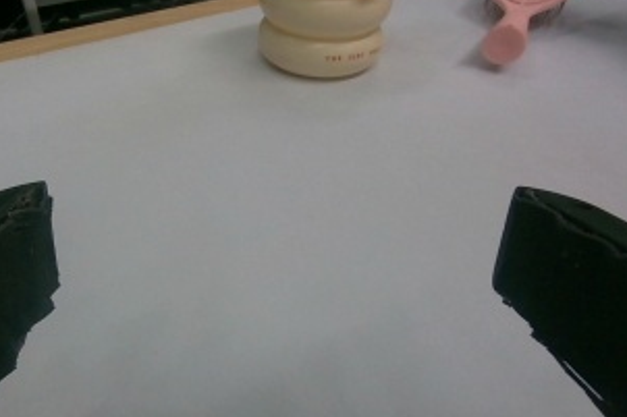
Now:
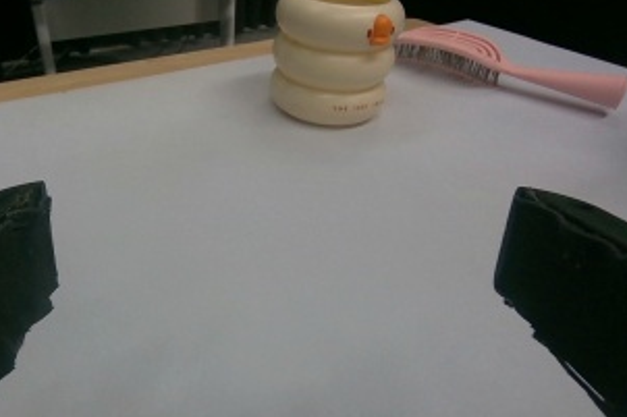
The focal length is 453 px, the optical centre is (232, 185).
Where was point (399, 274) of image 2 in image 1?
[399, 234]
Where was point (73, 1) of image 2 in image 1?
out of view
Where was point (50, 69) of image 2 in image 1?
[37, 34]
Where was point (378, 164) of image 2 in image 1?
[376, 117]
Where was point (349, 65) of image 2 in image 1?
[342, 9]
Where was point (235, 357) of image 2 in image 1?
[221, 331]
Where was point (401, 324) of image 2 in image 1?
[401, 287]
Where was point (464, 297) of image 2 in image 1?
[469, 256]
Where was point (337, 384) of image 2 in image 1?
[332, 356]
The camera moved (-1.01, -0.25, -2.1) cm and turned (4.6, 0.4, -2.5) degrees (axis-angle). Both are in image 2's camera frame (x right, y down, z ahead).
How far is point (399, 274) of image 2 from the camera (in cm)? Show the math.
Same point in image 1: (399, 234)
Lens distortion: small
Corrected for the turn = (399, 234) rotated by (-4.6, -0.4, 2.5) degrees = (394, 278)
Parallax in x = 394 - 399 = -5 px, too small to triangulate
Depth by eye ≈ 24.9 cm
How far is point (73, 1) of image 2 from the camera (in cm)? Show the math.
Same point in image 1: out of view, so can't triangulate
Depth by eye ≈ 159.2 cm
